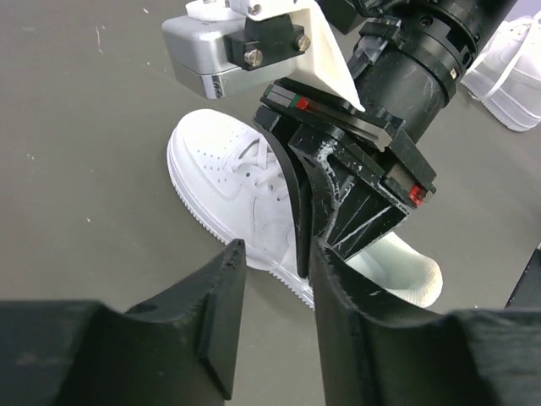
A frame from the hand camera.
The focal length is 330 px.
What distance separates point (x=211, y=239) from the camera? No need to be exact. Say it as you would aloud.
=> Thirty-three centimetres
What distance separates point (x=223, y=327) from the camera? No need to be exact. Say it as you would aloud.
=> Nine centimetres
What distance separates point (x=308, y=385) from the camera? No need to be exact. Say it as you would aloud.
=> Thirty centimetres
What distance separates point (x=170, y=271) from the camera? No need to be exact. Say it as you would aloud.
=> Thirty-one centimetres
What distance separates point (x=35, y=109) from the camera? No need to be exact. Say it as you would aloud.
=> Thirty-four centimetres
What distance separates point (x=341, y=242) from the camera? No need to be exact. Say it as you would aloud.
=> Twenty centimetres
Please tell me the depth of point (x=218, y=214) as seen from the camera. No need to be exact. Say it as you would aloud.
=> Thirty-one centimetres
